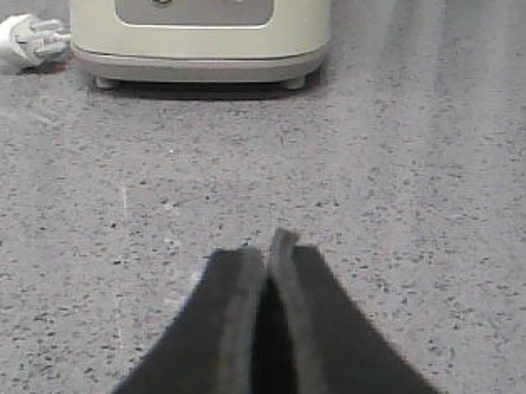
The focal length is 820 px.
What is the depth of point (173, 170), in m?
0.373
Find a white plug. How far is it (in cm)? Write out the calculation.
Pixel: (24, 41)
Edges: (24, 13), (34, 66)
Span in pixels = √((34 - 24)² + (66 - 13)²) = 54 px
Actual span ≈ 3.2 cm
Distance = focal length · actual span / span in pixels = 820 · 3.2 / 54 = 48.6 cm
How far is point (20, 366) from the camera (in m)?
0.247
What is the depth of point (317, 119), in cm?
42.9
